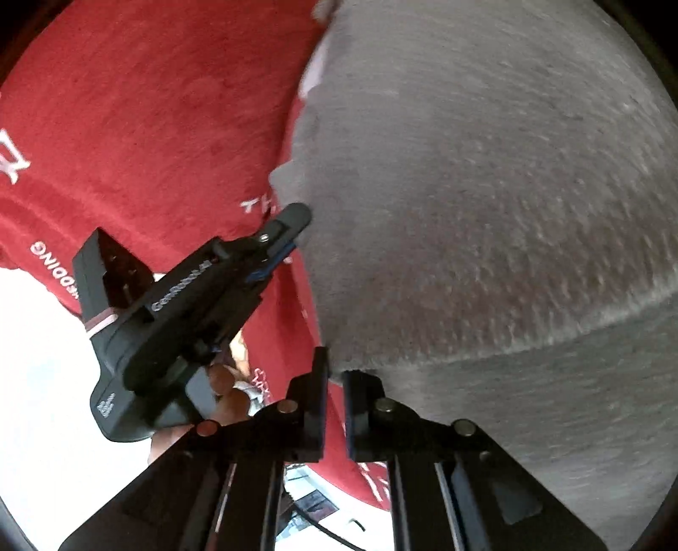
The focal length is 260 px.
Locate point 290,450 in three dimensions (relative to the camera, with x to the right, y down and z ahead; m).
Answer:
(-0.013, 0.048, 0.067)

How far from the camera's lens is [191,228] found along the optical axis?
0.334 m

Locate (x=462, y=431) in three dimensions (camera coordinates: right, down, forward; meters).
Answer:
(0.038, 0.042, 0.064)

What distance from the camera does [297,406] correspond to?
84mm

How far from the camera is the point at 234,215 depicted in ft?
1.113

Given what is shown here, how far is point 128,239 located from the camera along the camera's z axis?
313 millimetres

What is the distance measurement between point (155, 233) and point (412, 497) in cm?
41.4

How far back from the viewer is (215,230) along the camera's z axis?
1.163ft

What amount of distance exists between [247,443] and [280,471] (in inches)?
0.59

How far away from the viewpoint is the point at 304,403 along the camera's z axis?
0.288 feet

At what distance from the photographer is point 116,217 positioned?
10.42 inches

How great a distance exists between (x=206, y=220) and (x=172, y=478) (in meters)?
0.349

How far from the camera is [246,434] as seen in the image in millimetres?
70

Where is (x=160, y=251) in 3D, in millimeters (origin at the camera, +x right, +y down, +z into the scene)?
(-279, -64, 353)

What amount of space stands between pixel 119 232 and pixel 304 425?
1.334 feet

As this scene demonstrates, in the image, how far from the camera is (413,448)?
0.207 feet
